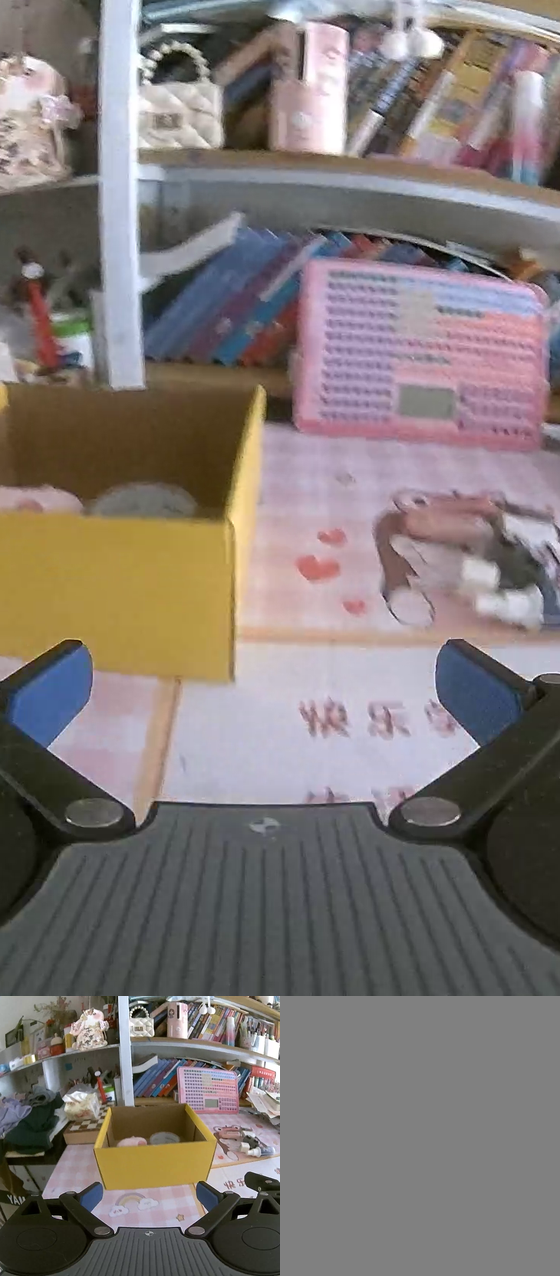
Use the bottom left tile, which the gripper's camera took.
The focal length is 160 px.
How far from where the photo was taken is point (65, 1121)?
0.565 m

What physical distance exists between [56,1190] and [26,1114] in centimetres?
36.0

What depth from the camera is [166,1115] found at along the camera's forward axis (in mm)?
483

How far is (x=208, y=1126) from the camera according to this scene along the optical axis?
1.918ft

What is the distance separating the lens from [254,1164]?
38.2 cm

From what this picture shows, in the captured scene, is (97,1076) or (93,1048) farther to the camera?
(97,1076)

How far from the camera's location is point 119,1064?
850mm

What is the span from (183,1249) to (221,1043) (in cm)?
82.1

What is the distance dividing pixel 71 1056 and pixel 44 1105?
1.493 feet

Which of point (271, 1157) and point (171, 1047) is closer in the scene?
point (271, 1157)

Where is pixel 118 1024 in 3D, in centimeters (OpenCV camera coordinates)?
(-9.1, -44.4, 52.3)

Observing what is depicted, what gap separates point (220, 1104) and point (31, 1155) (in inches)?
31.66

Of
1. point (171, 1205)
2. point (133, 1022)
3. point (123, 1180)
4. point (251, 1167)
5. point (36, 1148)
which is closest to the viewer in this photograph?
point (171, 1205)

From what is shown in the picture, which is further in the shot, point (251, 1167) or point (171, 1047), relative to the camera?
point (171, 1047)

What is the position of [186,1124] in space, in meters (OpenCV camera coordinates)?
(0.141, -0.037, 0.476)

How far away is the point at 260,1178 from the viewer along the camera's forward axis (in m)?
0.123

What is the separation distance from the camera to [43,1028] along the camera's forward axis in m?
0.667

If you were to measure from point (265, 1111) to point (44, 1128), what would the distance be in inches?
35.26

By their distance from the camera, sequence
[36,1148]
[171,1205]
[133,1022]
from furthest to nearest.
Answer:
[133,1022], [36,1148], [171,1205]

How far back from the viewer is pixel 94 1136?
19.78 inches

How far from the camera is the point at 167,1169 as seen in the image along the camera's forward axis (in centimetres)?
32.1

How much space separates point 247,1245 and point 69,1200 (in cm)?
9.4

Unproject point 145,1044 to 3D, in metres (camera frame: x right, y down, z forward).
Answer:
(0.017, -0.431, 0.671)
